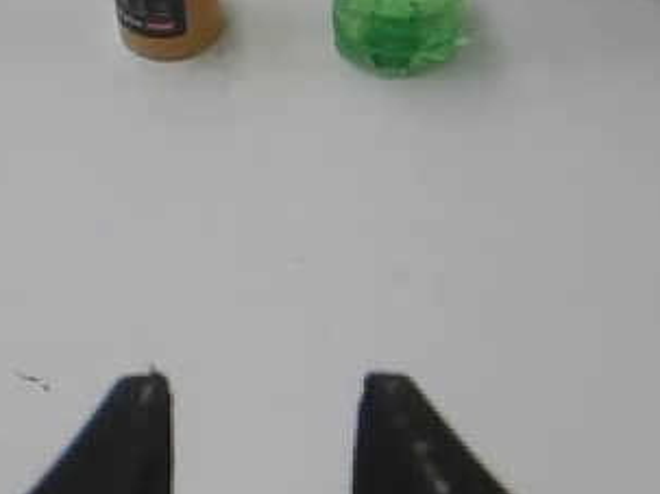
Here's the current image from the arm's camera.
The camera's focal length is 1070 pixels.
(1) What is the distance between the camera and point x=436, y=70? In meters, please.
Solution: ~0.532 m
(2) how far away is point x=271, y=64 from the camera in this shot
In meters, please.
Solution: ~0.531 m
(3) does the camera sit more than 0.2 m from point x=462, y=264
Answer yes or no.
Solution: Yes
(4) Nearer to camera: point x=489, y=11, or point x=9, y=203?
Solution: Point x=9, y=203
(5) What's the distance from my viewpoint to point x=650, y=268? In meters, please.
Solution: ~0.458 m
(6) how far away is point x=462, y=264 from point x=9, y=203
In meters, please.
Solution: ~0.199 m
